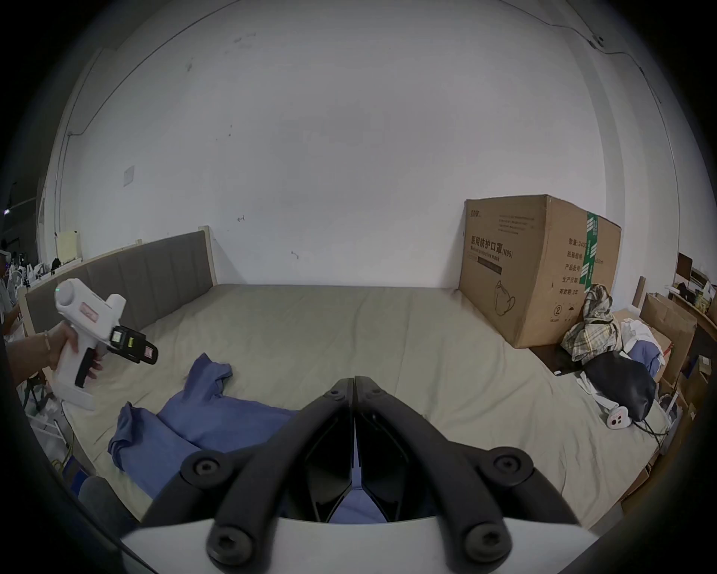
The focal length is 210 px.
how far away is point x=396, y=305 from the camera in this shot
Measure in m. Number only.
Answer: 0.899
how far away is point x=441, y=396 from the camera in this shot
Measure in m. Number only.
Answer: 0.416
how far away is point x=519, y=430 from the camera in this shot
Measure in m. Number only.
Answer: 0.288
